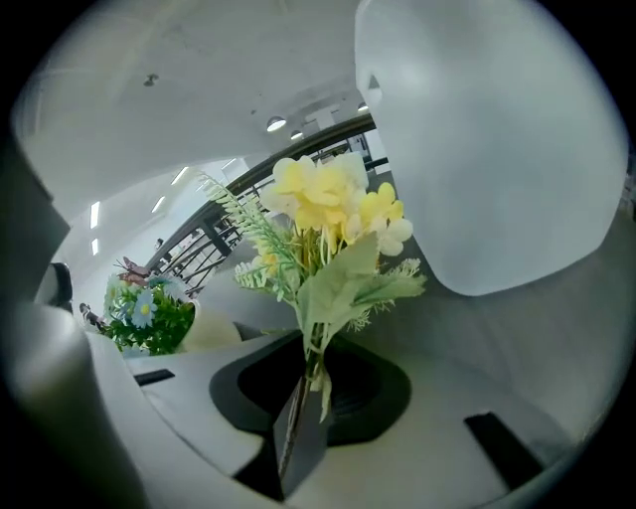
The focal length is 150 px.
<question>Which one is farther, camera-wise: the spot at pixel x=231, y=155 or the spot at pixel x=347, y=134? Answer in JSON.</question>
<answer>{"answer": "spot at pixel x=231, y=155"}</answer>
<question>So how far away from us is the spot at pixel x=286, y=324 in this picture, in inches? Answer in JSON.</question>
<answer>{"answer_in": 9.1}</answer>
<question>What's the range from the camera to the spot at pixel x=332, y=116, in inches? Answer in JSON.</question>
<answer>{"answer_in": 177.7}</answer>
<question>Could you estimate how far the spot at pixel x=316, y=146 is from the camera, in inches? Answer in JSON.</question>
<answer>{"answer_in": 22.3}</answer>
